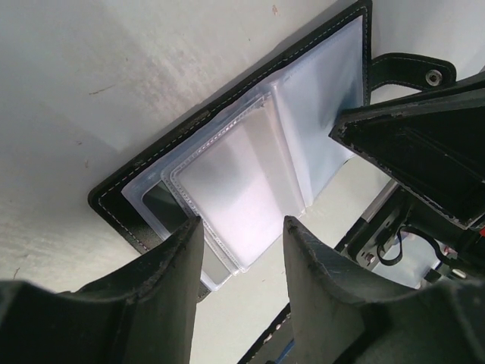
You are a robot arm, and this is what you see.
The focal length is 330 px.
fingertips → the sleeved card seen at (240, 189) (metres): 0.022
